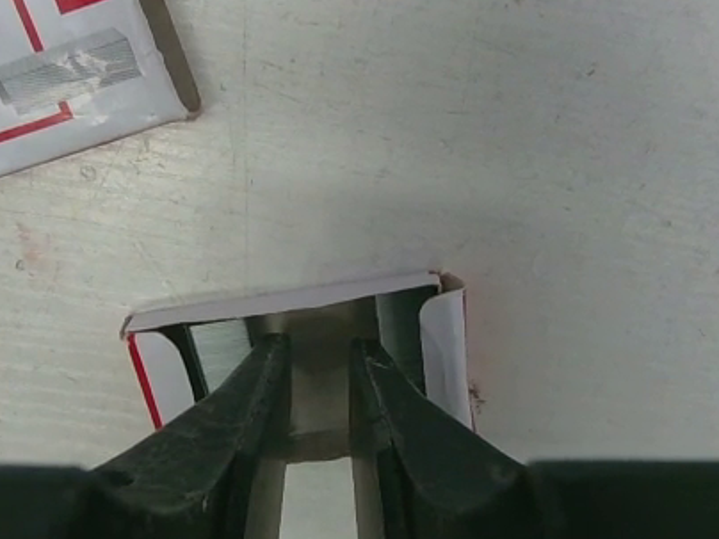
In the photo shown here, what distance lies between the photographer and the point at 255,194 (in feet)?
0.462

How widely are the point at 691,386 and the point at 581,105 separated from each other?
2.79 inches

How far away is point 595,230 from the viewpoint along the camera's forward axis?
14.5cm

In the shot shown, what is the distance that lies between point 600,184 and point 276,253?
0.219 feet

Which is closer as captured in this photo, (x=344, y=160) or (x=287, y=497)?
(x=344, y=160)

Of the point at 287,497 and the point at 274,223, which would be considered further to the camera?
the point at 287,497

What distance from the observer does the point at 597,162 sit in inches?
5.47

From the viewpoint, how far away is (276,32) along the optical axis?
128 mm

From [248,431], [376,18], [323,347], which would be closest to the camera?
[248,431]

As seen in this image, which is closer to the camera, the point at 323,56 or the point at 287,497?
the point at 323,56

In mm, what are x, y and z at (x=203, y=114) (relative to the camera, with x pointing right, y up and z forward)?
(-30, 30, 134)

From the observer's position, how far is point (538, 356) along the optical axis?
0.513 ft

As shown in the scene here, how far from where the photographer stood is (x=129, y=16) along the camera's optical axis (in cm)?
11.6

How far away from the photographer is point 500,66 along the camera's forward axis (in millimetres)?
131

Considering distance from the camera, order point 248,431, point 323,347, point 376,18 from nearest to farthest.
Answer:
point 248,431, point 376,18, point 323,347

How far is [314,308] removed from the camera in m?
0.149

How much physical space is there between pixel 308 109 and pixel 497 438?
0.287 feet

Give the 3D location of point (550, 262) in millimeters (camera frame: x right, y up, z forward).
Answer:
(40, 2, 147)

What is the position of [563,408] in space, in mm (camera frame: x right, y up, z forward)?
(46, -32, 162)

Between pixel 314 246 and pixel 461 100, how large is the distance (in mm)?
41

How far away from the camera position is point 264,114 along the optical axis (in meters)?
0.134

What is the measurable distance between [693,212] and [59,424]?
14.7cm

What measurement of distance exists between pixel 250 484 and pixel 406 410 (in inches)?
1.20
